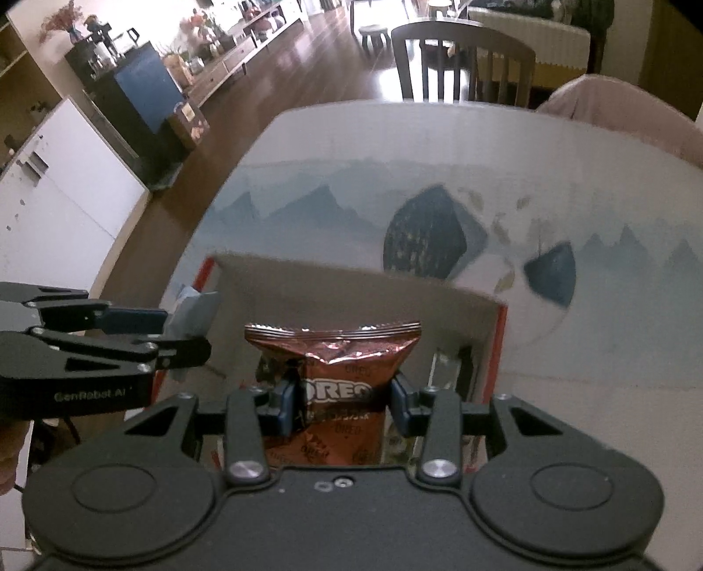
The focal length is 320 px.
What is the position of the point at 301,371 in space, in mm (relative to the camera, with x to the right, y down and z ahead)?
(-17, 28, 124)

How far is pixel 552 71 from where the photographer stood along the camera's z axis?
1218mm

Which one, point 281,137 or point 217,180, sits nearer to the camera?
point 281,137

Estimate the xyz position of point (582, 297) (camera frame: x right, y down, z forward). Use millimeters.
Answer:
(271, -3, 305)

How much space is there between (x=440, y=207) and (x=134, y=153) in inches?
84.45

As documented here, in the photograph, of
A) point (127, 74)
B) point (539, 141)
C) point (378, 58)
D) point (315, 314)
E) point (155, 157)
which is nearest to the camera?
point (315, 314)

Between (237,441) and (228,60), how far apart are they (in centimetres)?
309.5

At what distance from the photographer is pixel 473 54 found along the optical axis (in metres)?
1.171

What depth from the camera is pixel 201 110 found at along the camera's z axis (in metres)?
2.132

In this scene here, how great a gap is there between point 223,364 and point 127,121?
2.153 metres

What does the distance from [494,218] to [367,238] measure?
0.164m

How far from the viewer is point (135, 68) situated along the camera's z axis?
1354 millimetres

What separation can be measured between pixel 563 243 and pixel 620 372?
171 mm

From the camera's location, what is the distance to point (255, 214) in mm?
465

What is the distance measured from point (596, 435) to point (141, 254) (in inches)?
80.79

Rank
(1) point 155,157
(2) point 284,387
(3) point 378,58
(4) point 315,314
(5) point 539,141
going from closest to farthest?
(2) point 284,387 < (4) point 315,314 < (5) point 539,141 < (1) point 155,157 < (3) point 378,58

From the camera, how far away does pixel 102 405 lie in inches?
3.85

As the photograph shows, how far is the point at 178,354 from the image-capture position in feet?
0.540

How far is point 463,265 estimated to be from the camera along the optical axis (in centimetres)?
35.6

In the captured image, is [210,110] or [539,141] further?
[210,110]

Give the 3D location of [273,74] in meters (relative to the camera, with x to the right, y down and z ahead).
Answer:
(-0.646, -2.005, 2.367)

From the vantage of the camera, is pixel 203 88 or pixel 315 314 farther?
pixel 203 88

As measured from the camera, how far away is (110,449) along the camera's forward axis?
0.053 meters
